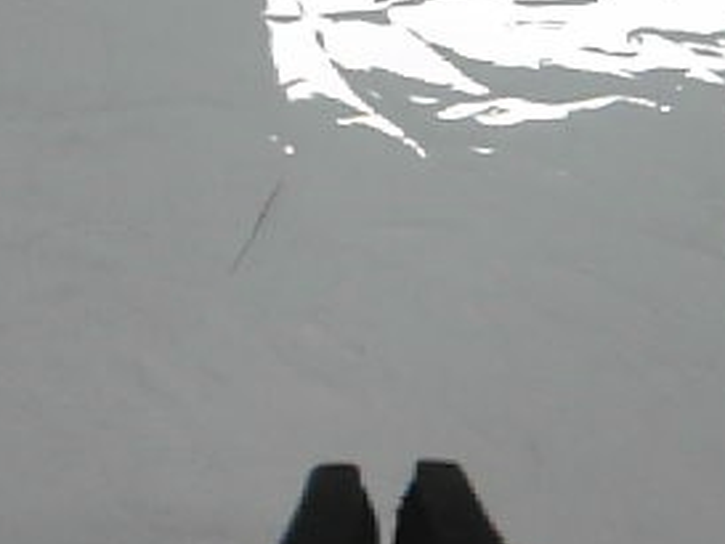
3D dist the spot at pixel (3, 449) to the spot at pixel (351, 287):
58 mm
distance the spot at pixel (532, 197) to the spot at pixel (41, 481):
90 mm
sensor-to-spot at pixel (41, 481) distance:
197 mm
